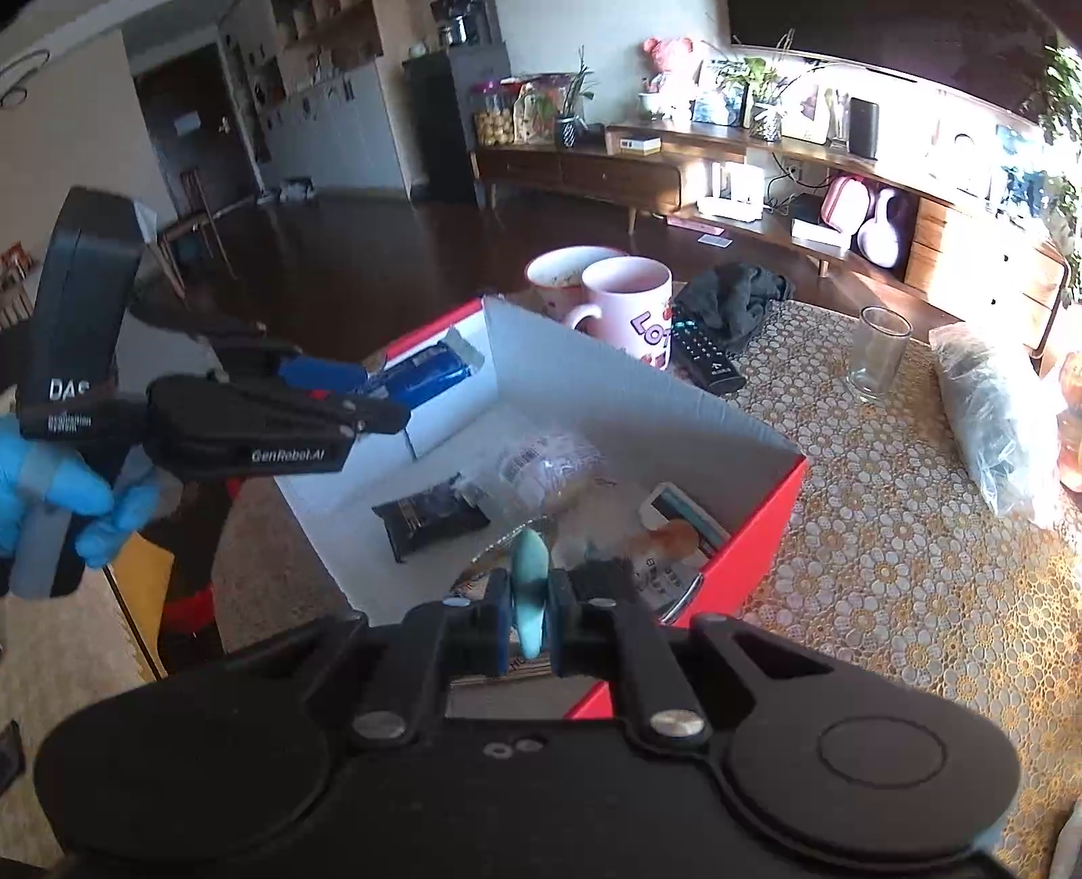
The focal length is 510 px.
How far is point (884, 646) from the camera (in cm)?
25.2
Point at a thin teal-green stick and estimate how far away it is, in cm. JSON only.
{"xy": [529, 596], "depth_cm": 11.4}
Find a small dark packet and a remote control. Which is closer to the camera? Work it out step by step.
Small dark packet: pixel (433, 517), depth ≈ 34.2 cm
Remote control: pixel (703, 352), depth ≈ 45.8 cm
Compare the depths: 34.2 < 45.8
Closer to the camera: small dark packet
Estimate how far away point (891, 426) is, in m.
0.38
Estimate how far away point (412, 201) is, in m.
2.74
